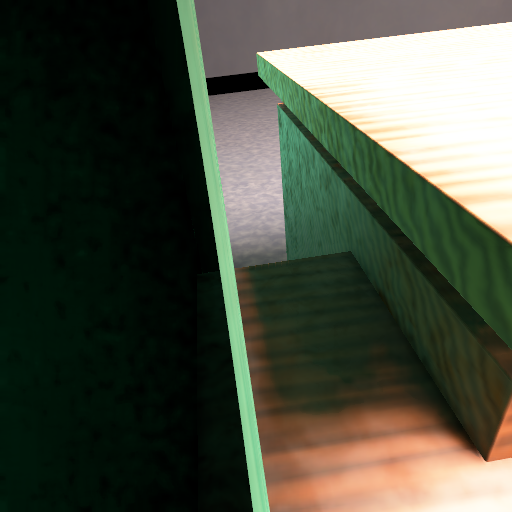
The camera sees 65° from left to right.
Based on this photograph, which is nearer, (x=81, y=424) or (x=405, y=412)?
(x=81, y=424)

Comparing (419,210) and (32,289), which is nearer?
(32,289)

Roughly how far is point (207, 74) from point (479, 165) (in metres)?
6.116

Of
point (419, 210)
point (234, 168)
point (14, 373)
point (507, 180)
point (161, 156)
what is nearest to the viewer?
point (14, 373)

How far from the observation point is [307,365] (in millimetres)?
381

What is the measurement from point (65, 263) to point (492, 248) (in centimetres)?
18.6

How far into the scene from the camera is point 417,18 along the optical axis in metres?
5.712

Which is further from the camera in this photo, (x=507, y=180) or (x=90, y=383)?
(x=507, y=180)

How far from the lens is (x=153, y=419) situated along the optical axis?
0.197 metres

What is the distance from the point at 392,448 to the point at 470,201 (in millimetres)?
198

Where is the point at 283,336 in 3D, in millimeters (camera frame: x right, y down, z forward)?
(29, 84, 416)

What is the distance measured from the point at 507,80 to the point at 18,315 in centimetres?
53.4

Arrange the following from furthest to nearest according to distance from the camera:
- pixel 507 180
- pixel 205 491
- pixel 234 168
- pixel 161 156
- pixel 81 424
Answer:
pixel 234 168 > pixel 161 156 > pixel 205 491 > pixel 507 180 > pixel 81 424

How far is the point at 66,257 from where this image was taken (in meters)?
0.123

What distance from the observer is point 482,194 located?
0.221 m

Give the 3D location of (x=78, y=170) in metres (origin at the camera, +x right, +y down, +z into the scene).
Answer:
(-0.064, -0.031, 0.145)

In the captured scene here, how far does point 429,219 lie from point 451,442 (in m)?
0.179

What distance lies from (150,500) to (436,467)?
0.714ft

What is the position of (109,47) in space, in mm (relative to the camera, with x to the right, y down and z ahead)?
(-82, -116, 222)

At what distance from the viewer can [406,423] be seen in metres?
0.321

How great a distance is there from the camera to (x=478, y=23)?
585.0cm

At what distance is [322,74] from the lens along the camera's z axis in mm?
596

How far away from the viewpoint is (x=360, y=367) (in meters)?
0.373
